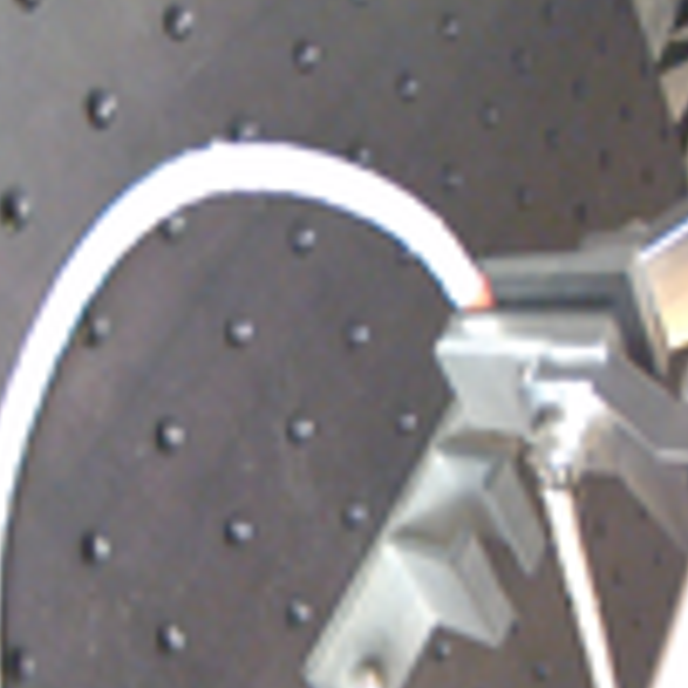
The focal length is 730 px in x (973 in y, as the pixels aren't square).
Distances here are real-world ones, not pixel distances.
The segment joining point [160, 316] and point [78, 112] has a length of 0.039 m.
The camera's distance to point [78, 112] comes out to 0.147 m.
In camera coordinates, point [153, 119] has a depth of 0.158 m.
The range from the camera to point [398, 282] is 0.202 m.
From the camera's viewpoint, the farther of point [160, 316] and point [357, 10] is point [357, 10].
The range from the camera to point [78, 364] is 0.148 m.
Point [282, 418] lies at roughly 0.179 m from the camera.
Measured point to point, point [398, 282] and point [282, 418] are 0.047 m apart.
